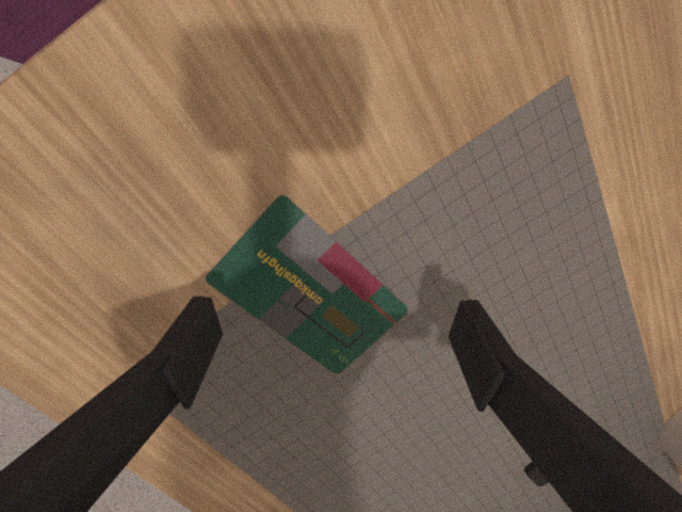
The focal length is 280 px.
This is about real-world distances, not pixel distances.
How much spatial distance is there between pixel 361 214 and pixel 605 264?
13.7 centimetres

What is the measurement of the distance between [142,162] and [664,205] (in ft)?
0.809

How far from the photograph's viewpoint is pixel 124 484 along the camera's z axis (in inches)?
46.57

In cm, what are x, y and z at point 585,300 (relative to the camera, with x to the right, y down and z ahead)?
(13.7, 2.5, 15.7)

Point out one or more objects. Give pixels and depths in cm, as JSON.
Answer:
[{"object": "card", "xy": [306, 287], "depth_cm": 13.4}]

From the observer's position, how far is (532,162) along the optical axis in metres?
0.128

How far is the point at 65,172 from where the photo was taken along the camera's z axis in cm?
10.8

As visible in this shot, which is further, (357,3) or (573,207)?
(573,207)

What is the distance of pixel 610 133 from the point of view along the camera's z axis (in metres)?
0.128

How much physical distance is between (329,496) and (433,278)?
0.536 feet

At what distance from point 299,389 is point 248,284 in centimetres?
6.8

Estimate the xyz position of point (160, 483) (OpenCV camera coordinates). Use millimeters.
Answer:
(-106, 134, 165)

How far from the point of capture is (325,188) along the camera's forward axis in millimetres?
121

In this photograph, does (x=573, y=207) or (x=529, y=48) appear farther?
(x=573, y=207)

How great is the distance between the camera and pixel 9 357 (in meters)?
0.129

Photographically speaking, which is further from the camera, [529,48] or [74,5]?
[74,5]

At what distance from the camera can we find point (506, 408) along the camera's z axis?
0.086 m

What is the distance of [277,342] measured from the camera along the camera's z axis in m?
0.143
